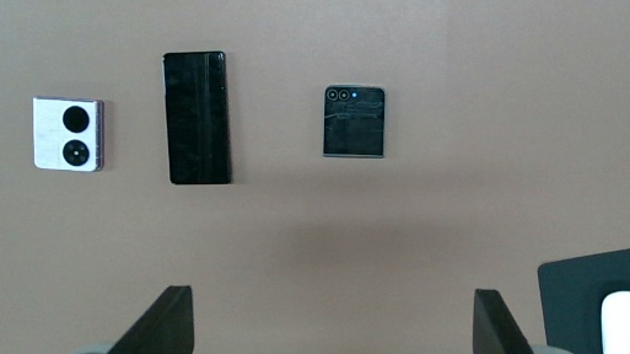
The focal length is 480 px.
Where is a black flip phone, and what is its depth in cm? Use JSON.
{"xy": [195, 78], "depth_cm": 55.6}
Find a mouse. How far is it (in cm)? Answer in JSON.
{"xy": [626, 326], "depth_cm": 57.5}
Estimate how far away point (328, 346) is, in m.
0.600
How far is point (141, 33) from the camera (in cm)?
55.9
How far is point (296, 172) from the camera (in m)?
0.576
